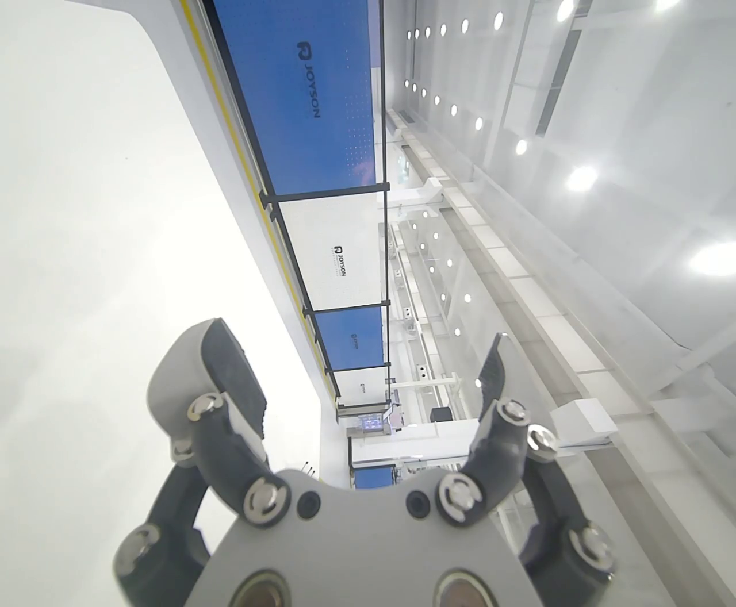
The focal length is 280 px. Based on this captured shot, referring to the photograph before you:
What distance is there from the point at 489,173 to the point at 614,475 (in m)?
4.537

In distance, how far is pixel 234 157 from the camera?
167.5 cm

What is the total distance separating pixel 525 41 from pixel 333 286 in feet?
13.420

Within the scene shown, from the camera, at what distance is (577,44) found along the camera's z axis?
2.557 meters

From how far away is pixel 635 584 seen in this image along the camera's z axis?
223.8cm

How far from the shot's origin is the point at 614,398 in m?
2.727

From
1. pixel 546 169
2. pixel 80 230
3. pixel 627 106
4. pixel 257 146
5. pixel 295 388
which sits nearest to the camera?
pixel 80 230

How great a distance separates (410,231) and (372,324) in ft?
15.357

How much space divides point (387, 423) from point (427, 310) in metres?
3.017

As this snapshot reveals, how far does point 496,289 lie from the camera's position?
4.449 m

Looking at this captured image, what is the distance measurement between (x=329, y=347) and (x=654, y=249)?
3.288 m

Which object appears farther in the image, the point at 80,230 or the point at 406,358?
the point at 406,358

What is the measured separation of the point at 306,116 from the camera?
1.718 metres

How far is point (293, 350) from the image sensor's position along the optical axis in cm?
69.6

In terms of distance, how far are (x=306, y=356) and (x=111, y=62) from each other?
261.9 centimetres

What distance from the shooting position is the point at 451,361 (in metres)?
5.702

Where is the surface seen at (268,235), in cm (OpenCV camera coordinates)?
(-75.6, -67.9, 208.2)

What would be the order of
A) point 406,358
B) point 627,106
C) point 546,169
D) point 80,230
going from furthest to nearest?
point 406,358 > point 546,169 > point 627,106 > point 80,230

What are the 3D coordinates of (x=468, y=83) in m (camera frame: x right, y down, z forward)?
(1.841, -4.137, 4.459)

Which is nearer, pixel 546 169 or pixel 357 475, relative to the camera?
pixel 546 169

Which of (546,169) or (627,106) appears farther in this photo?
(546,169)

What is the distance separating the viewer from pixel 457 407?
525.9 centimetres

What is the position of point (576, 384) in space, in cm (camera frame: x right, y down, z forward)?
(244.4, 73.0, 295.7)
